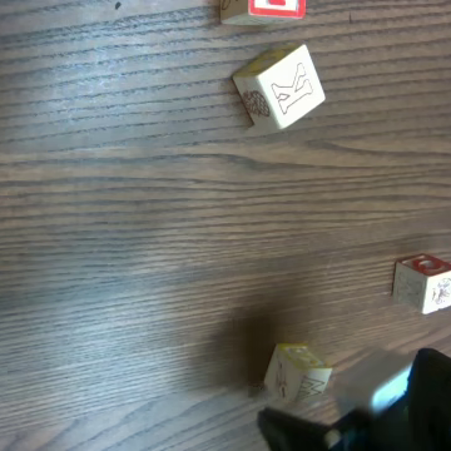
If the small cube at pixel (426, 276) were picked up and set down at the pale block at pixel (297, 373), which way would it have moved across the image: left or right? left
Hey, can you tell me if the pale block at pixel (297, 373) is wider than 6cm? no
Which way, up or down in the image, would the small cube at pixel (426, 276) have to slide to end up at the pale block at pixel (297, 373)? down
